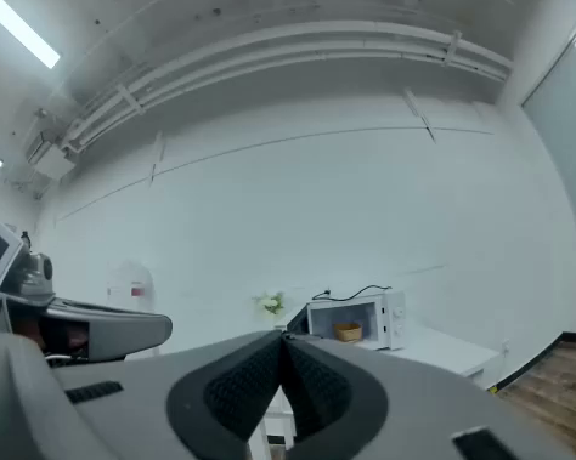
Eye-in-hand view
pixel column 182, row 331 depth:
109.9 centimetres
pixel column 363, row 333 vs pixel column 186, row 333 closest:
pixel column 363, row 333
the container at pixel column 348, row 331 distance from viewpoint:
75.1 centimetres
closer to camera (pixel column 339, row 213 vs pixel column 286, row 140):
pixel column 339, row 213
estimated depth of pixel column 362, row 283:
103.8 centimetres
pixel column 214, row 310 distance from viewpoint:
111.6 centimetres
